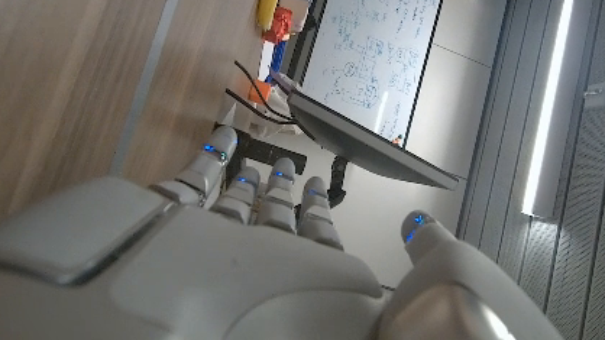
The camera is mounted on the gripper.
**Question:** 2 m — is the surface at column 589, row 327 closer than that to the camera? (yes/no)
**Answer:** yes

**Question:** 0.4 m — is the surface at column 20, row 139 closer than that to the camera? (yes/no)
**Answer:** yes

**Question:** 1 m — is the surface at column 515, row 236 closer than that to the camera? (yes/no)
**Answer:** no

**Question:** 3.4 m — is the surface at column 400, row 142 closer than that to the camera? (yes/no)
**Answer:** yes

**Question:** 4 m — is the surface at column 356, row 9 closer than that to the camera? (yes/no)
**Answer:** yes

